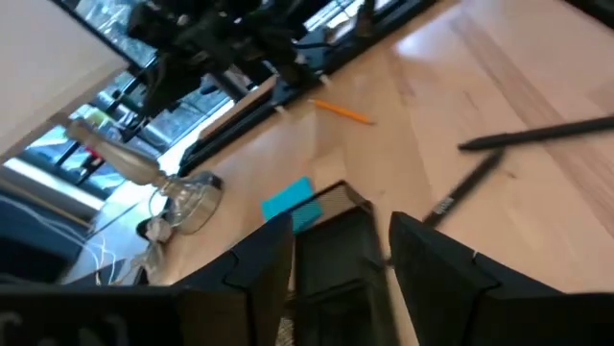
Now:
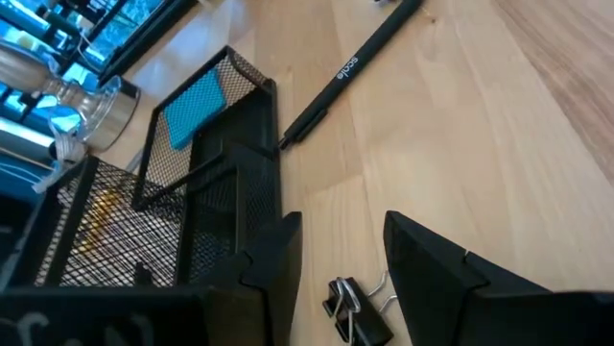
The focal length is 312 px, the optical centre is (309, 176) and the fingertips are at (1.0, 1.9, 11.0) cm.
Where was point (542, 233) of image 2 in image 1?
out of view
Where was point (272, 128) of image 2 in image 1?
[375, 242]
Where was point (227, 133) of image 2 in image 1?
[330, 241]
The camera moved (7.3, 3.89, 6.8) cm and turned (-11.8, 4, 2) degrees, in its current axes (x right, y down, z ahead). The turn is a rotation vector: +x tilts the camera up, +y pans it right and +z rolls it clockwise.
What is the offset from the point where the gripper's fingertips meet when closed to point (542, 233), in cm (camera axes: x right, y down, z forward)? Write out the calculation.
Match in image 1: out of view, so can't triangulate
Depth by eye ≈ 11.8 cm
Right of the camera = (x - centre x) * depth / focal length = (542 - 309) * 11.8 / 312 = 8.8 cm
Down from the camera = (y - centre y) * depth / focal length = (233 - 176) * 11.8 / 312 = 2.2 cm
From the fingertips = (right, down, depth) - fingertips = (8.8, 2.2, 11.8) - (1.0, 1.9, 11.0) = (7.8, 0.3, 0.8) cm
If I closed now, would that point be between the fingertips? no
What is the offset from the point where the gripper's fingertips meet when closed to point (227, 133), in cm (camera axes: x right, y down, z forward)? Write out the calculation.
Match in image 1: (330, 241)
Lens distortion: small
Corrected for the turn = (330, 241) rotated by (11.8, -4, -2) degrees = (309, 175)
Disparity in x = 309 - 227 = 82 px
Pixels from centre = 309 - 309 = 0 px
Depth = (focal length * move right - pixels from centre * move ahead) / disparity = (312 * 7.3 - 0 * 6.8) / 82 = (2277.6 - 0) / 82 = 2277.6 / 82 = 27.8 cm
Right of the camera = (x - centre x) * depth / focal length = (227 - 309) * 27.8 / 312 = -7.3 cm
Down from the camera = (y - centre y) * depth / focal length = (133 - 176) * 27.8 / 312 = -3.8 cm
From the fingertips = (right, down, depth) - fingertips = (-7.3, -3.8, 27.8) - (1.0, 1.9, 11.0) = (-8.3, -5.7, 16.8) cm
If I closed now, would that point be between the fingertips? no
